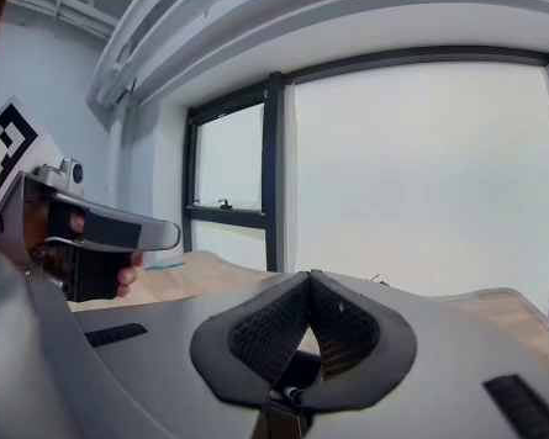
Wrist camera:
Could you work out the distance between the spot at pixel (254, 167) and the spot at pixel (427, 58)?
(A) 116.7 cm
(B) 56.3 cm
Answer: (A) 116.7 cm
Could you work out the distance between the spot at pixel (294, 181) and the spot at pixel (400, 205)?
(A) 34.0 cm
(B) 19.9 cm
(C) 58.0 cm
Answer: (C) 58.0 cm
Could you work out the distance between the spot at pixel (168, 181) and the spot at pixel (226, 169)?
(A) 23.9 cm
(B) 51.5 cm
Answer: (B) 51.5 cm
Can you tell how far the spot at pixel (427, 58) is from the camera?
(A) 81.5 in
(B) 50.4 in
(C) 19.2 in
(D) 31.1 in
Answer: (C) 19.2 in
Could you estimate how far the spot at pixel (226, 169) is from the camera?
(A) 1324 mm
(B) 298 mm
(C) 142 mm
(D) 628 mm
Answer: (A) 1324 mm
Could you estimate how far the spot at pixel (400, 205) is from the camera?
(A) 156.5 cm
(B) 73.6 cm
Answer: (B) 73.6 cm
